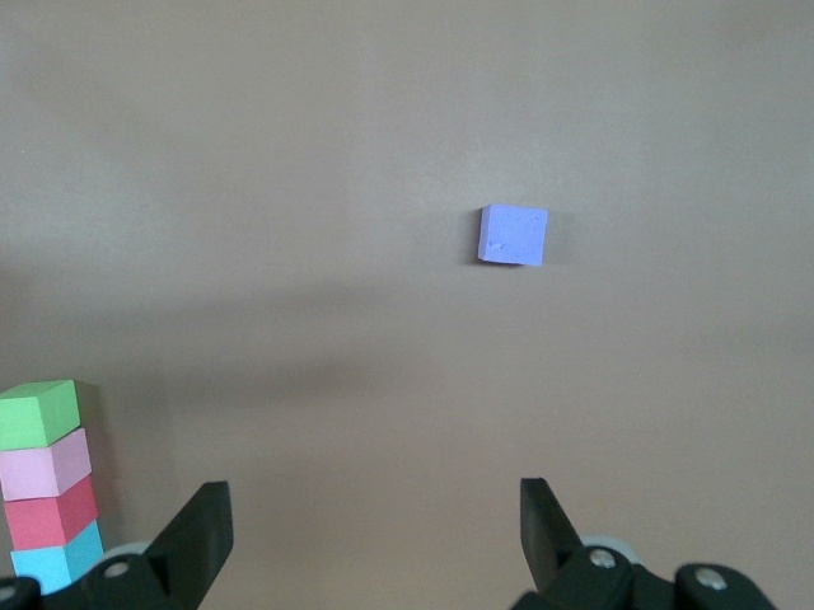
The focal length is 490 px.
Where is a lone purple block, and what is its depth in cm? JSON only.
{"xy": [515, 234], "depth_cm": 50.9}
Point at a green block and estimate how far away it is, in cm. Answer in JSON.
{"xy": [38, 412], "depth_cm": 52.4}
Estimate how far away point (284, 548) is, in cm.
63.0
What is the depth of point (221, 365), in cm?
59.4
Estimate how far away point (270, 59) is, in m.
0.542
